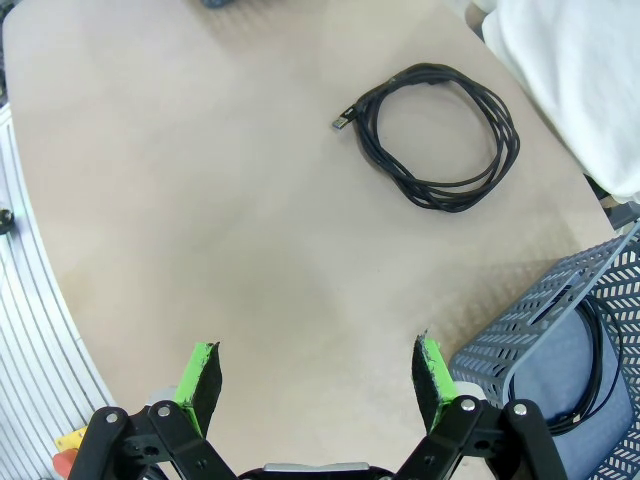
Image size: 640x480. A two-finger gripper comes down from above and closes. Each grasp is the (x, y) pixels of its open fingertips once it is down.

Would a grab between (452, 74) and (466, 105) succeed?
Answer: No

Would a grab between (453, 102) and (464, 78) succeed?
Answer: Yes

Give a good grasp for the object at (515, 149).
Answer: [[383, 184], [404, 161]]

